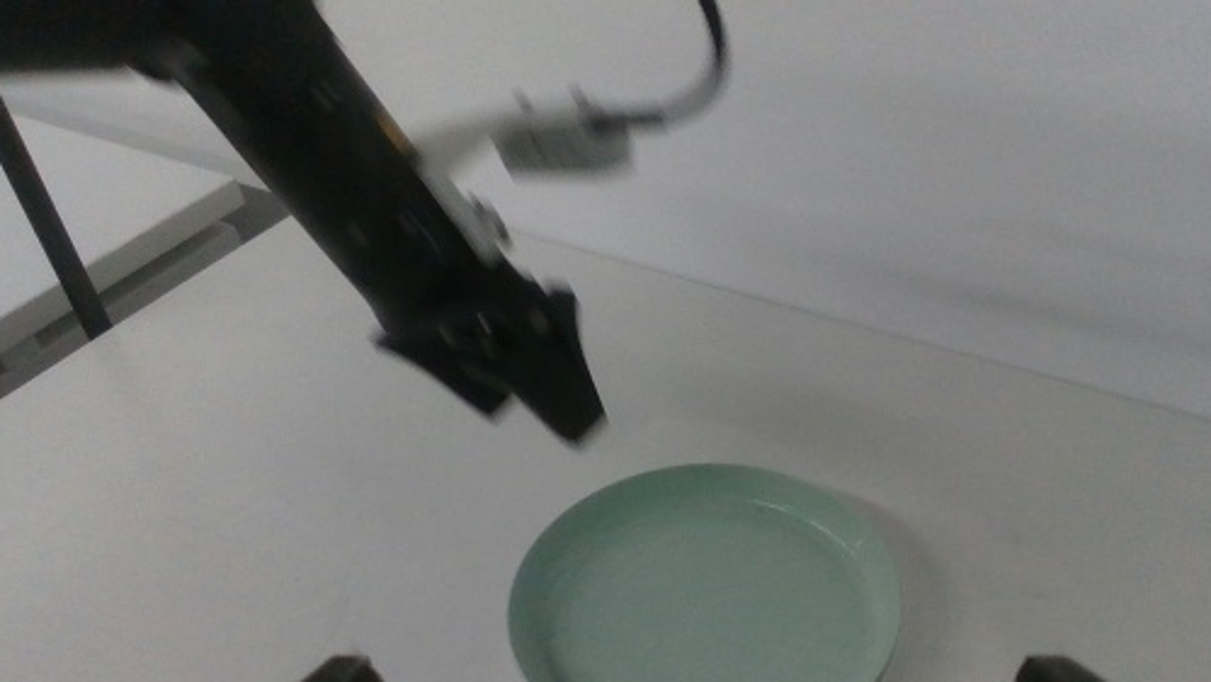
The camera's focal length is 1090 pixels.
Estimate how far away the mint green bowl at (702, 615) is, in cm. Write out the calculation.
True size ≈ 18.6 cm
Edge pixels: (510, 617), (899, 617)
Size in the image = 899 - 510 = 389 px
Distance from the camera = focal length · true size / size in the image = 1090 · 18.6 / 389 = 52.1 cm
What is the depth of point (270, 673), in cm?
54.9
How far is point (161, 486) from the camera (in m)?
0.668
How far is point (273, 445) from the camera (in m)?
0.687
